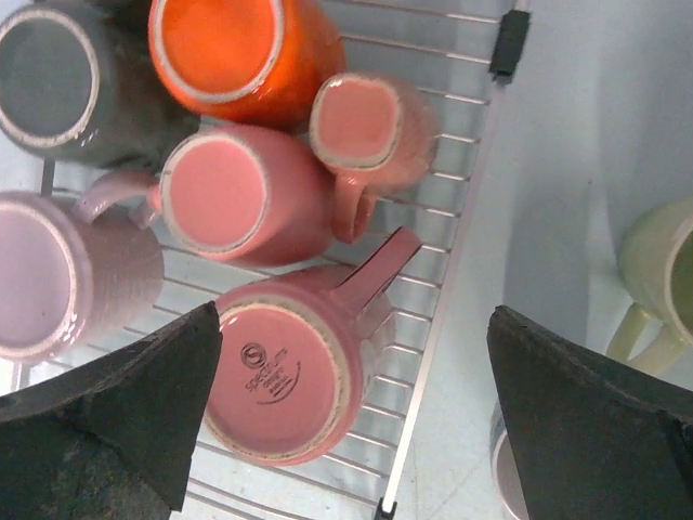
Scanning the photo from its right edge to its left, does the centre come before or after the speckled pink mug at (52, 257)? Before.
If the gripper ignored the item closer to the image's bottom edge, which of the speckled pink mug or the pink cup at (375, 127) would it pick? The pink cup.
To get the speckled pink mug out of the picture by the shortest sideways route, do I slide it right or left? Left.
